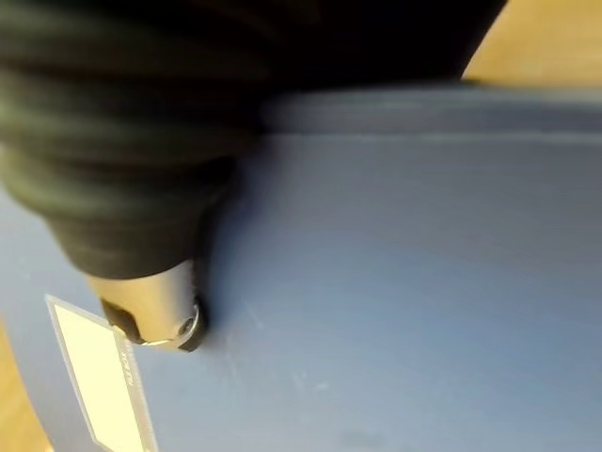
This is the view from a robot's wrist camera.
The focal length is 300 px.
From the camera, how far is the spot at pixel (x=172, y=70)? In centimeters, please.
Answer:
approximately 6.1 cm
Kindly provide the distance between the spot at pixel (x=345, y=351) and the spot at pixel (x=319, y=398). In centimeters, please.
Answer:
approximately 2.5 cm
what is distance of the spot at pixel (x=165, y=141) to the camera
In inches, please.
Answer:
approximately 2.8 in
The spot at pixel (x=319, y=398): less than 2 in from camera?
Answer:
no
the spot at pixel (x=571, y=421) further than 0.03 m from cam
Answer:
yes
